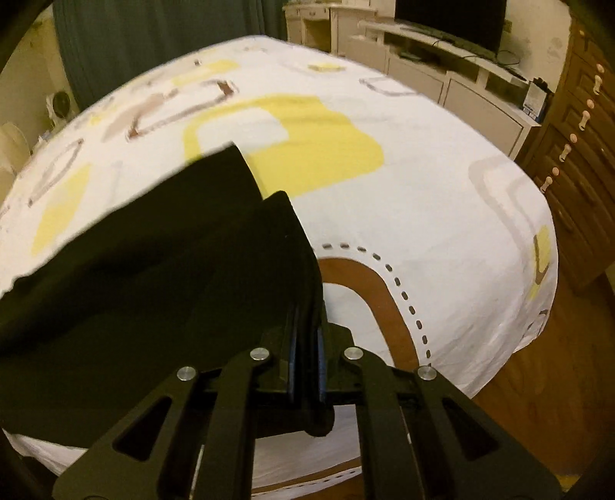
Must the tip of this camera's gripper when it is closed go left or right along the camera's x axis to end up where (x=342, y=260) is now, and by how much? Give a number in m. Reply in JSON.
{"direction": "right", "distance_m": 0.024}

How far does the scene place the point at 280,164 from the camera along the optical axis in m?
0.225

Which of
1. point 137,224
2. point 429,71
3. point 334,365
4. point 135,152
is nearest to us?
point 334,365

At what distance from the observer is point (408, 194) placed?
0.198m

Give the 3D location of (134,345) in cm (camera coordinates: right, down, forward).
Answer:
(-12.3, 6.8, 12.5)

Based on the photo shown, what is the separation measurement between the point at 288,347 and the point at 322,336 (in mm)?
14

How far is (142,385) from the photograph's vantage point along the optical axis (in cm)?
10.7

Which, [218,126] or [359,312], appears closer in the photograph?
[359,312]

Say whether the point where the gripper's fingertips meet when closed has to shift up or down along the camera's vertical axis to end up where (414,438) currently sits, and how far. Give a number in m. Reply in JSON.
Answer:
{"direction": "down", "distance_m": 0.019}

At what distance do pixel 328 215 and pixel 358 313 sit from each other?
3.23 inches

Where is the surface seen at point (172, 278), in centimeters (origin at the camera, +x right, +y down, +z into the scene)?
(-9.5, 2.1, 14.8)

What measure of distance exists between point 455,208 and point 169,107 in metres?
0.527

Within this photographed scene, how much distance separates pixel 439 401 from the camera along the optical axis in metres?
0.048

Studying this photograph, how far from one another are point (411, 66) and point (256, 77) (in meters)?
1.201

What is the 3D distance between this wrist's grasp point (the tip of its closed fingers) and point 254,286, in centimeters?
3.9

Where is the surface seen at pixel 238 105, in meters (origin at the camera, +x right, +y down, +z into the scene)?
(-0.110, -0.227, 0.316)

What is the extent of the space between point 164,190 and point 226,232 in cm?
10.3

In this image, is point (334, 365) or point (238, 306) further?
point (238, 306)

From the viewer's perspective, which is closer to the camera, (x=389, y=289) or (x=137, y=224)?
(x=389, y=289)

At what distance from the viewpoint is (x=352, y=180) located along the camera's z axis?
209mm

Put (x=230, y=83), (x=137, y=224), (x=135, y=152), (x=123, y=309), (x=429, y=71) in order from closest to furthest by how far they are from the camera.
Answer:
(x=123, y=309), (x=137, y=224), (x=135, y=152), (x=230, y=83), (x=429, y=71)

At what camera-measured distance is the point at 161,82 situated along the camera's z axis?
0.559 m

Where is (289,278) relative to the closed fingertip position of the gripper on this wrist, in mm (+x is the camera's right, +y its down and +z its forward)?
(-12, -19, 12)

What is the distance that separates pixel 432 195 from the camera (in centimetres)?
19.8

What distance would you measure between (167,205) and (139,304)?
0.311ft

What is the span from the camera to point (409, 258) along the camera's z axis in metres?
0.164

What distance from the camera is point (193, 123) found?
30.0 centimetres
